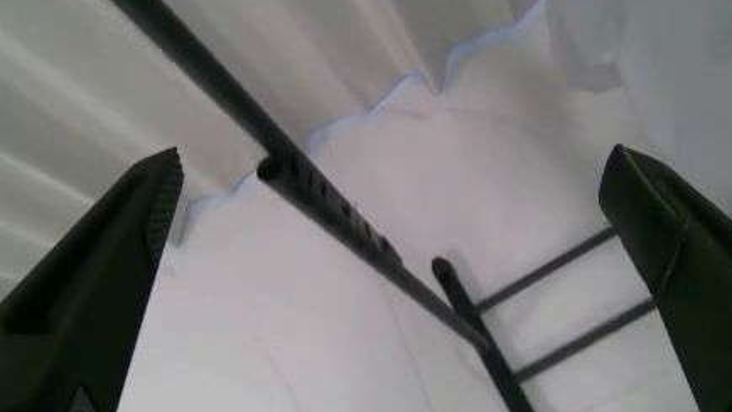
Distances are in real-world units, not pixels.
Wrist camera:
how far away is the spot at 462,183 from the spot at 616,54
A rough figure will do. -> 0.71 meters.
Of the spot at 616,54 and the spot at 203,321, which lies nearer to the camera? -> The spot at 616,54.
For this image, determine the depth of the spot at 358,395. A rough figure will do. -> 1.10 meters.
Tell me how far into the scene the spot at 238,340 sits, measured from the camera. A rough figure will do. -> 1.26 meters.
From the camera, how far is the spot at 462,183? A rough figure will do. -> 1.21 meters.
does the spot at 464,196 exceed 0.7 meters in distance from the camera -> Yes.
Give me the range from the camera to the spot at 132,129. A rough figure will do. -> 1.16 meters.
